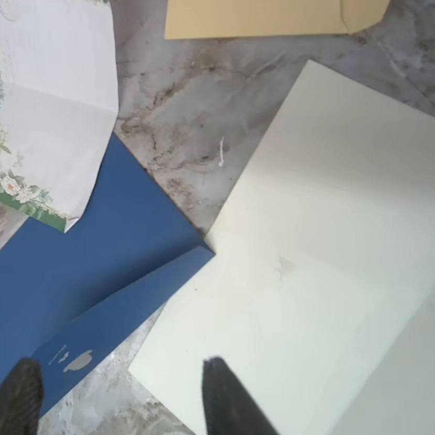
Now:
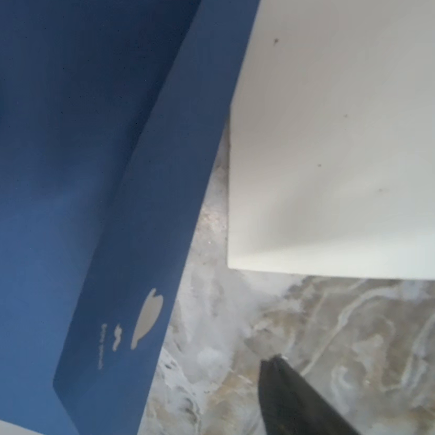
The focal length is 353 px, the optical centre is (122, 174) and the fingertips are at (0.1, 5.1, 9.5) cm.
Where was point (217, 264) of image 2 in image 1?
[123, 365]
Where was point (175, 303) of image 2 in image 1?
[95, 368]
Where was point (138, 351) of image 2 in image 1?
[64, 376]
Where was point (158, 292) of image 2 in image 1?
[91, 354]
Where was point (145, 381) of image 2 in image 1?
[52, 401]
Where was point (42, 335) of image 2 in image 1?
[19, 336]
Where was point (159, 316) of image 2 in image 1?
[84, 367]
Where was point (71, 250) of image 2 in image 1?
[62, 305]
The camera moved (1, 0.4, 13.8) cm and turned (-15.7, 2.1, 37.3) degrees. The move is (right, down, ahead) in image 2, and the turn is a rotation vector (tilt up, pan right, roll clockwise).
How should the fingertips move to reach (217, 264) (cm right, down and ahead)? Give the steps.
Match in image 1: (123, 365)
Lens distortion: small, but non-square pixels can throw off triangulation
Depth by eye ≈ 12.8 cm
Right of the camera ≈ 3.4 cm
Down from the camera ≈ 3.0 cm
Offset = (right, down, depth) - fingertips = (3.4, 3.0, 12.8) - (0.1, 5.1, 9.5) = (3.3, -2.1, 3.3) cm
Between the fingers? no
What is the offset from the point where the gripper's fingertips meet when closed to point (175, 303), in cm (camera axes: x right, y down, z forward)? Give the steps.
Match in image 1: (95, 368)
Lens distortion: small, but non-square pixels can throw off triangulation
Depth by eye ≈ 13.9 cm
Right of the camera ≈ 2.1 cm
Down from the camera ≈ 4.7 cm
Offset = (right, down, depth) - fingertips = (2.1, 4.7, 13.9) - (0.1, 5.1, 9.5) = (2.0, -0.4, 4.4) cm
Between the fingers? no
